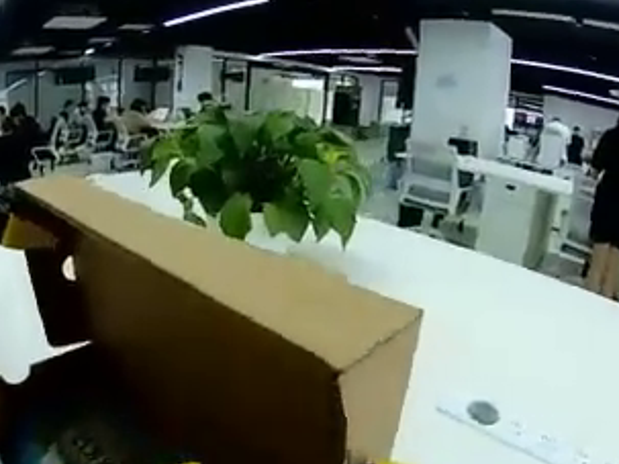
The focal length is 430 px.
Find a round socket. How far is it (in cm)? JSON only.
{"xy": [483, 411], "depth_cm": 43.6}
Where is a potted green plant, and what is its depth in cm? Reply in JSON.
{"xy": [252, 172], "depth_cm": 62.0}
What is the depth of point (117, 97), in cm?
572.1
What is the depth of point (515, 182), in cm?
265.4
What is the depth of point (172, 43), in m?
5.548
